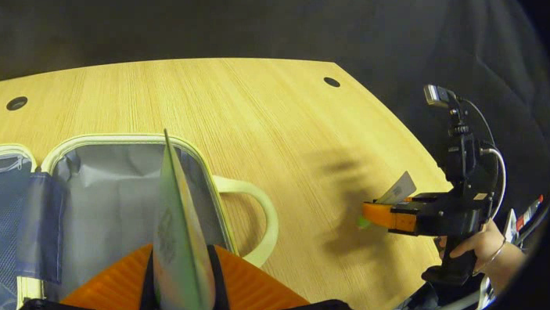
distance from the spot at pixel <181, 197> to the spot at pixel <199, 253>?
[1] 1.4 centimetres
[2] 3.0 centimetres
[2]
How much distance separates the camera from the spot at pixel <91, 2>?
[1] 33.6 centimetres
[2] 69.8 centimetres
[1]
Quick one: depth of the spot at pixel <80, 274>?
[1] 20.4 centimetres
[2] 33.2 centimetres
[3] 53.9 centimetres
[1]
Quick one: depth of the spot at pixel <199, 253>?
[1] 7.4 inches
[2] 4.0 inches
[2]
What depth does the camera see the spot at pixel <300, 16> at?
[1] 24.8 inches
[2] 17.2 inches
[1]
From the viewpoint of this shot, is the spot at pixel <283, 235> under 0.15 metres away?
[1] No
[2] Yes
[1]
